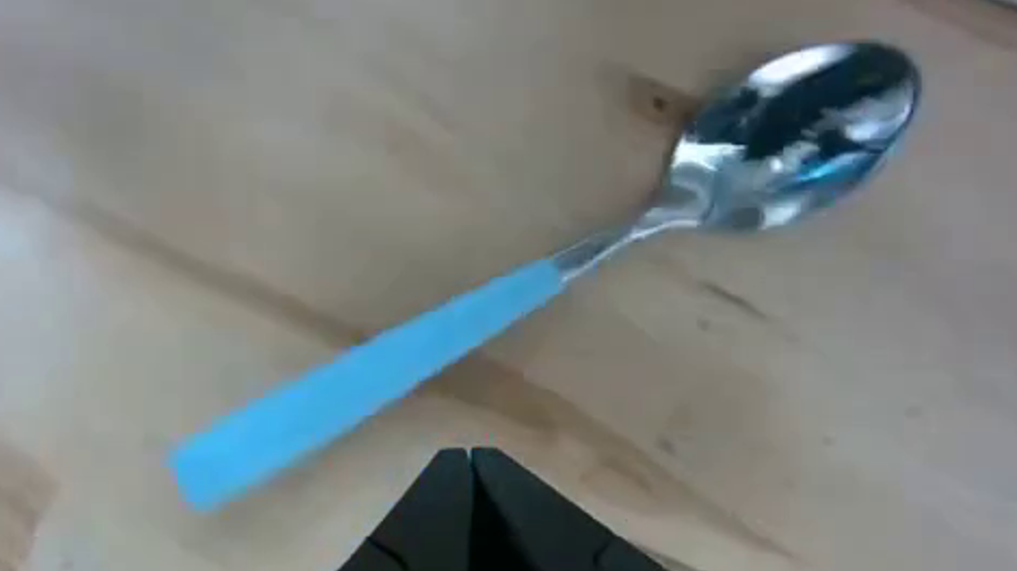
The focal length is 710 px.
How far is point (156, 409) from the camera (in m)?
0.163
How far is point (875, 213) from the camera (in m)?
0.139
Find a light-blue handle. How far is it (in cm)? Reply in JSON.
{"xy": [375, 373], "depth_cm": 15.0}
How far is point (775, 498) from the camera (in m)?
0.147
